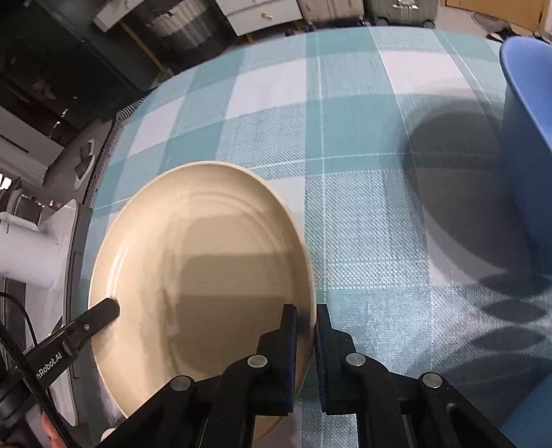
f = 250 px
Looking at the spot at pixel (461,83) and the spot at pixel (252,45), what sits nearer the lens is the spot at pixel (461,83).
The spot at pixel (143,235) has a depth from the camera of 18.7 centimeters.
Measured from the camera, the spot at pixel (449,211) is 12.2 centimeters away.
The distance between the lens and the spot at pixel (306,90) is 19.3 centimeters.
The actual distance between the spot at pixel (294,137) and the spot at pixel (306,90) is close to 5.5 centimeters.
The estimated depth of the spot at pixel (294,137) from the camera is 17.7 centimeters.
